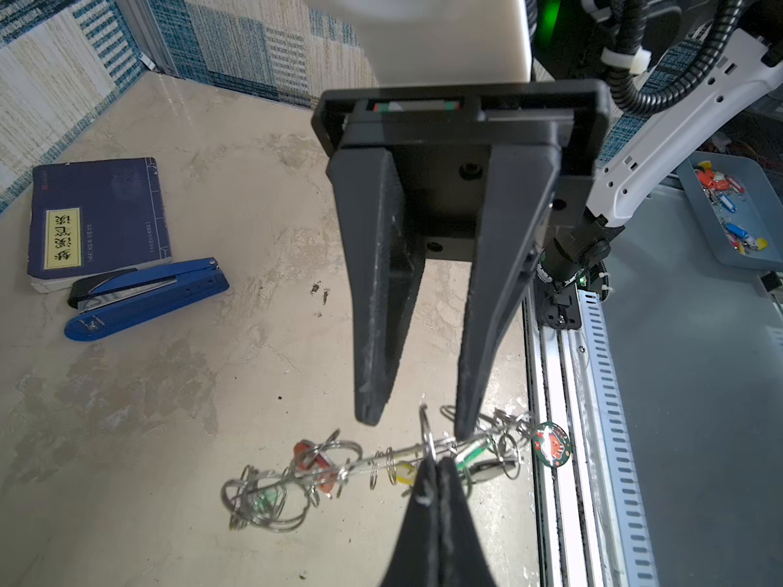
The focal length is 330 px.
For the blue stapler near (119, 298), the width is 5.9 cm.
